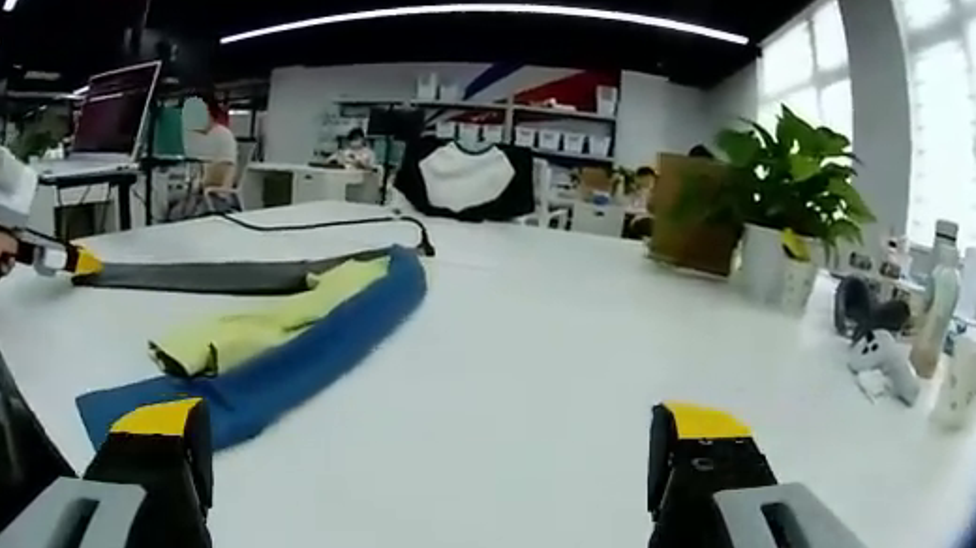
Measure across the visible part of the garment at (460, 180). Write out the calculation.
Actual size ≈ 44.7 cm
Endpoints: (399, 174), (532, 187)
Size in the image = √((532 − 399)² + (187 − 174)²) = 134 px
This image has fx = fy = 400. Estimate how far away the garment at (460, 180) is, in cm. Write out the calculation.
Distance from the camera = focal length × actual size / size in the image = 400 × 44.7 / 134 = 133.4 cm
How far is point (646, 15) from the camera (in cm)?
299.4
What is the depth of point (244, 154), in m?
2.48
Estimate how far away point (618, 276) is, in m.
0.64
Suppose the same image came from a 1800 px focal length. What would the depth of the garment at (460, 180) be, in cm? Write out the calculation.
Distance from the camera = focal length × actual size / size in the image = 1800 × 44.7 / 134 = 600.4 cm
